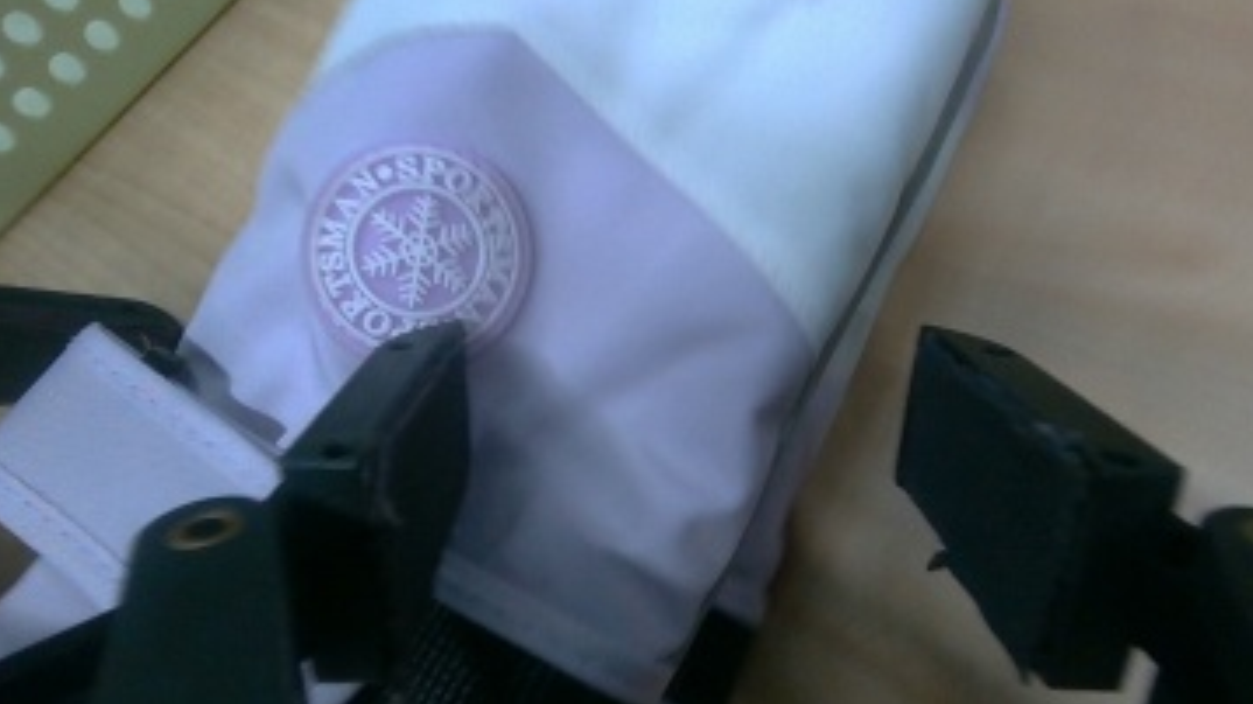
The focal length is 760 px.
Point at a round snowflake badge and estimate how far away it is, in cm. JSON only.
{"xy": [418, 253], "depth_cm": 9.9}
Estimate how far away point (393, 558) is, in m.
0.072
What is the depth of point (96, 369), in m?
0.091
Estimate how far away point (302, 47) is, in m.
0.247
